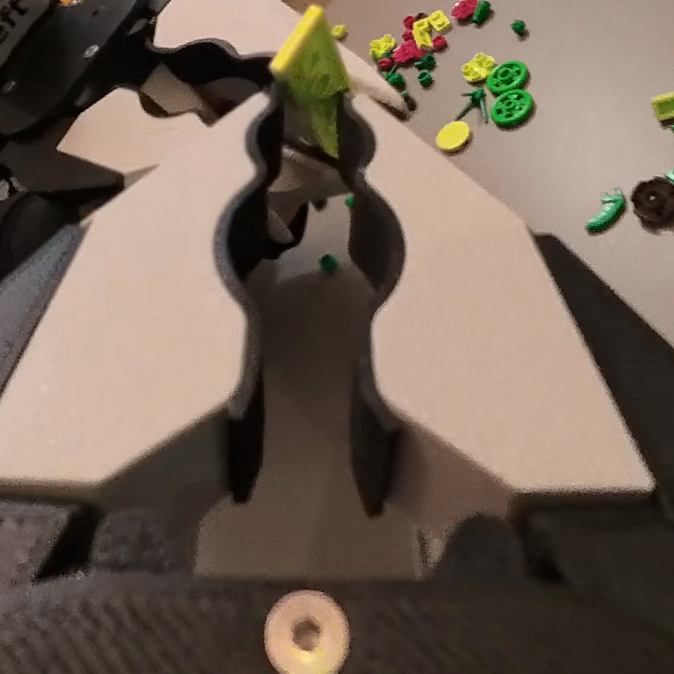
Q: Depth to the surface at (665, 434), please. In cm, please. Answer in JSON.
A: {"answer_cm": 7.4}
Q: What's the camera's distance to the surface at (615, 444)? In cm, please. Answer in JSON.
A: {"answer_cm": 7.3}
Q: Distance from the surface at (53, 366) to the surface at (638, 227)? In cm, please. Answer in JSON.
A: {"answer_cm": 21.5}
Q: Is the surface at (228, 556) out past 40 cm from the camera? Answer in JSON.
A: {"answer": false}
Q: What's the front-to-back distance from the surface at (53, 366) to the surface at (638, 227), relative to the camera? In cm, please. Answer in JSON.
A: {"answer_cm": 16.3}
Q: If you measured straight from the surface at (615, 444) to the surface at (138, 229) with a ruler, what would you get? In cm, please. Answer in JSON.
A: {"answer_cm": 6.2}
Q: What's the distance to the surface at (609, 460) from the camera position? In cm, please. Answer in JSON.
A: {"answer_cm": 7.2}
